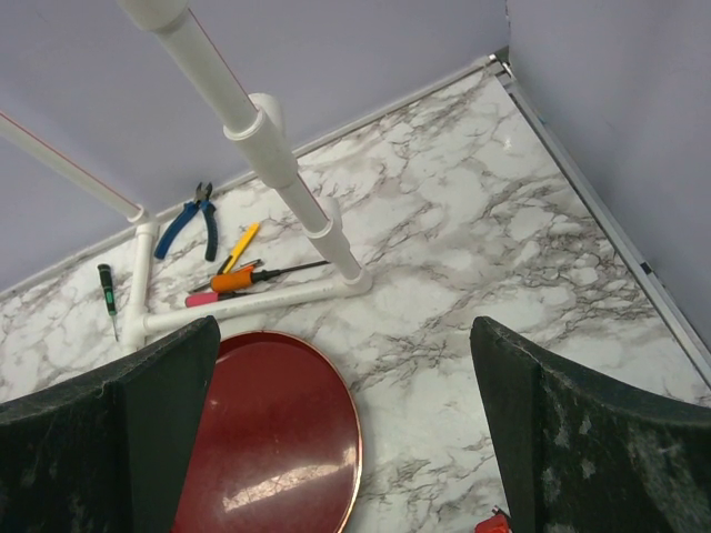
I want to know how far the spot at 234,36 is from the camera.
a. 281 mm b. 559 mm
b
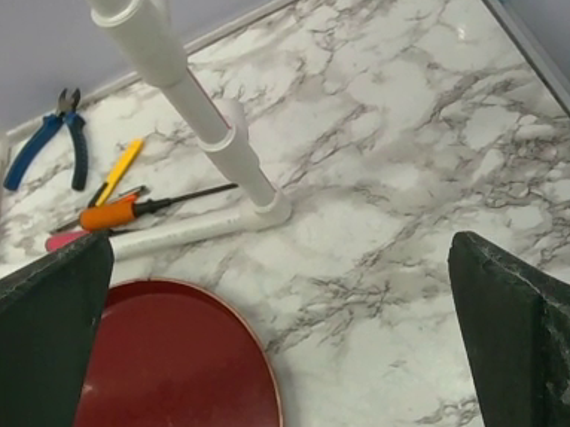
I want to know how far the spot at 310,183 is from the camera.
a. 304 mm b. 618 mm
b
